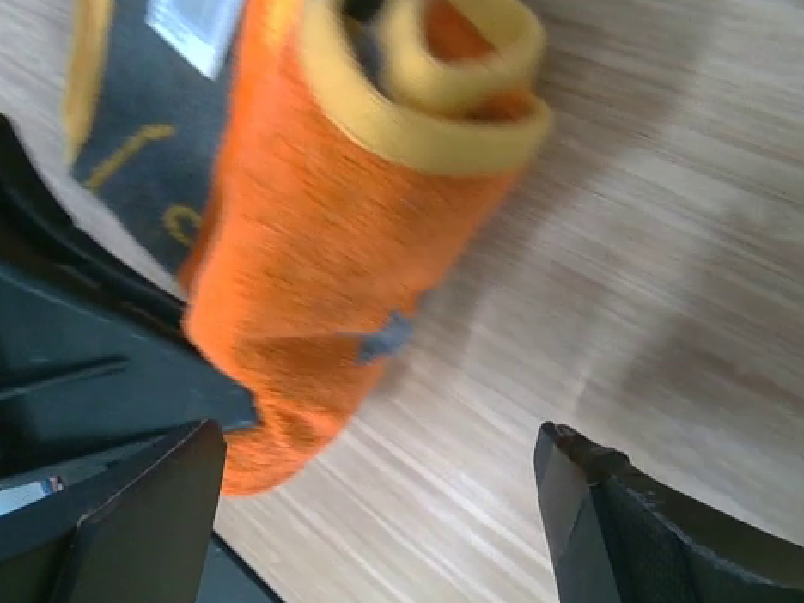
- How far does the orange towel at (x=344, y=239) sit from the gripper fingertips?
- 4.6 cm
